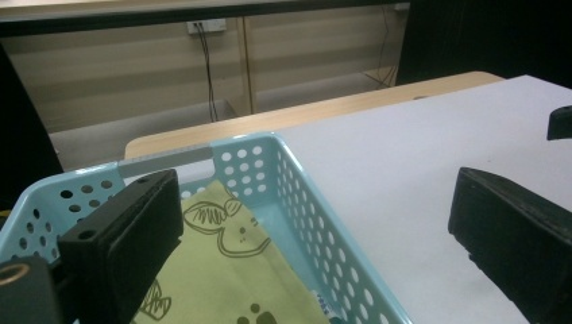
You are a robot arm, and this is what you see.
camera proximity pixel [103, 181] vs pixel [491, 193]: pixel [491, 193]
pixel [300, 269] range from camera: 25.7 cm
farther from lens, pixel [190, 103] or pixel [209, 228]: pixel [190, 103]
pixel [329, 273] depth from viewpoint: 21.4 cm
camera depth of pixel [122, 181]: 25.6 cm
